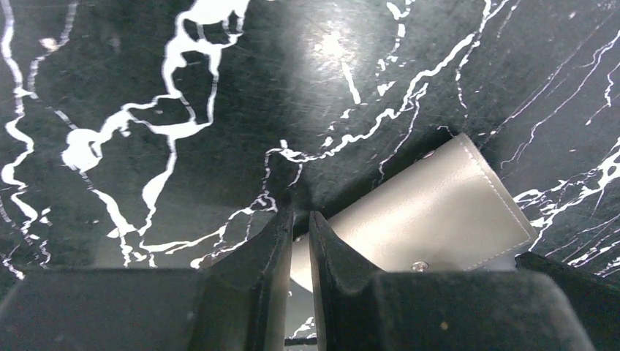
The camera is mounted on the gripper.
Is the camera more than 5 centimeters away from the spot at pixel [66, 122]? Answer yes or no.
yes
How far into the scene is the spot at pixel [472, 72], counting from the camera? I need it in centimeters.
11.4 centimeters
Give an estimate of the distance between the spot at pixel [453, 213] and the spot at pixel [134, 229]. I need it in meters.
0.143 meters
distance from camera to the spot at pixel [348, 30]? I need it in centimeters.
9.6 centimeters
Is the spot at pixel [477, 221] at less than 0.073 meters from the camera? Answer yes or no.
no
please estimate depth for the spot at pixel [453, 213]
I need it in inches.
5.3 inches
